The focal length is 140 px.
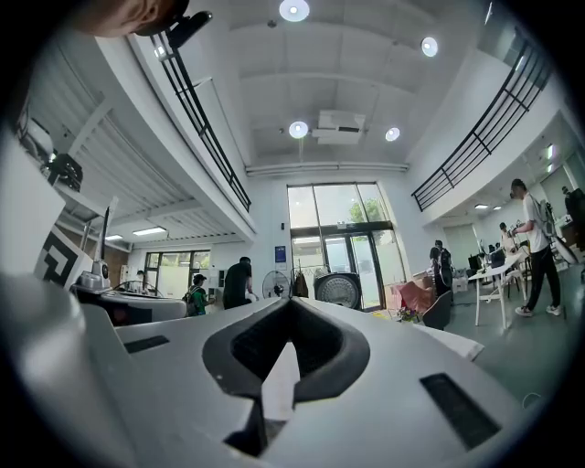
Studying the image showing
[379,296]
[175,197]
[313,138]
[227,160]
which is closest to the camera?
[175,197]

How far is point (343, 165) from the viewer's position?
4322 mm

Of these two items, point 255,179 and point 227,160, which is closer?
point 227,160

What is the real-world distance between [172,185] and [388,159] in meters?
6.839

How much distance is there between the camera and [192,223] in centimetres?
295.2

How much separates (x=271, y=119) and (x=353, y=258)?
4908 mm

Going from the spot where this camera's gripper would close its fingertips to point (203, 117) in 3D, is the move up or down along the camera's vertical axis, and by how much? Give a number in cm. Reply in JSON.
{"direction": "up", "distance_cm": 201.0}

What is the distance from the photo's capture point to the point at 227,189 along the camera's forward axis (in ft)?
7.011

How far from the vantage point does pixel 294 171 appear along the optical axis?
4360mm

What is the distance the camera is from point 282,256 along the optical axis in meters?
3.689

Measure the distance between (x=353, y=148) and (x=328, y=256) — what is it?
13.620 ft

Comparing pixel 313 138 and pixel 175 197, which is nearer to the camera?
pixel 175 197

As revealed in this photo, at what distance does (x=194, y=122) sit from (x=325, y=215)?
13.255 feet

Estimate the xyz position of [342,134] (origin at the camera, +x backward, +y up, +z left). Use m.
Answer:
(-3.538, 2.907, -1.508)

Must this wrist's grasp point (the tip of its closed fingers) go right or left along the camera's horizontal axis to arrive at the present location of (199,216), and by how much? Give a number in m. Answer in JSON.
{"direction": "left", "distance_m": 2.013}

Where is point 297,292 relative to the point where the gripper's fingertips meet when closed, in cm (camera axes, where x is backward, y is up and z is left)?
(-295.5, -138.3, -13.2)

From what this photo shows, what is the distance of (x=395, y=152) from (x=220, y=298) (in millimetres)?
7680

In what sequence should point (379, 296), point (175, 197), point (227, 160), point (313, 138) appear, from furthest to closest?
1. point (313, 138)
2. point (379, 296)
3. point (227, 160)
4. point (175, 197)

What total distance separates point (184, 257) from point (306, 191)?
483.1 centimetres

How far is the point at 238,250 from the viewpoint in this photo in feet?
12.319

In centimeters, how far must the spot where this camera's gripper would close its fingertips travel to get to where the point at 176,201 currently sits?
300.0

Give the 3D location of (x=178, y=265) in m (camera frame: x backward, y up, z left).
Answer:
(-3.882, -1.170, 3.875)

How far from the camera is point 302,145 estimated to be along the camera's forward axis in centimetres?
399.0

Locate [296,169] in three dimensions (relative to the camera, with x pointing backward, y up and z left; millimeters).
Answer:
(-4330, 2037, -146)

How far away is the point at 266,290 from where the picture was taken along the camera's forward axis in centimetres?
332.9

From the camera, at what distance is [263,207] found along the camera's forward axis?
4.251m
